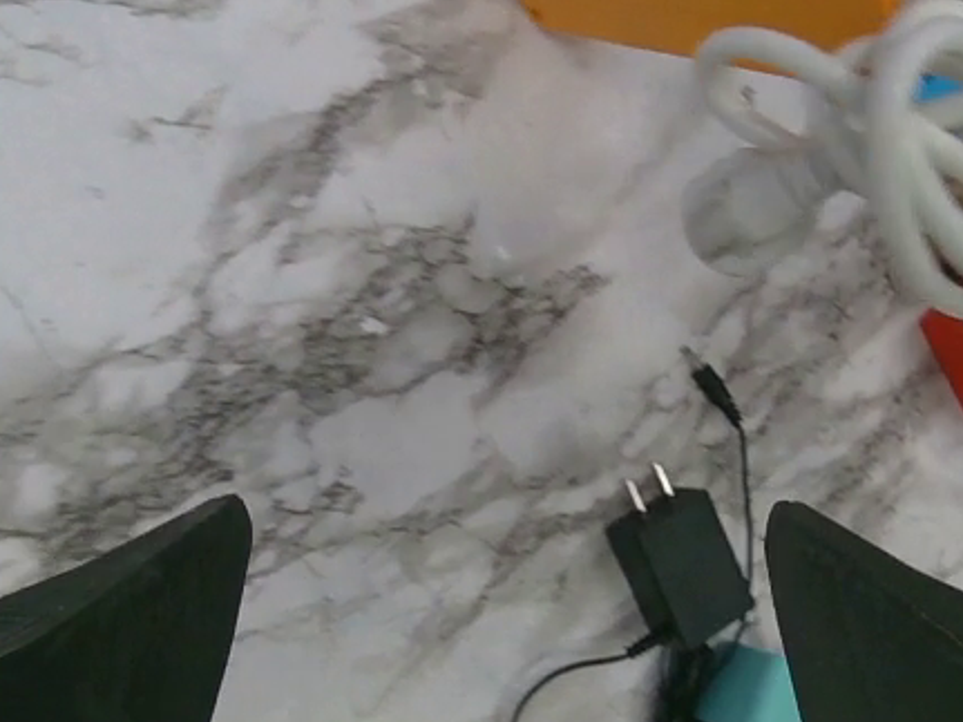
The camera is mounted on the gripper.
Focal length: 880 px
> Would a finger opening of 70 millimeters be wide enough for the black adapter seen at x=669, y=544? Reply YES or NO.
YES.
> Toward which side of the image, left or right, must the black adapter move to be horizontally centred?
Left.
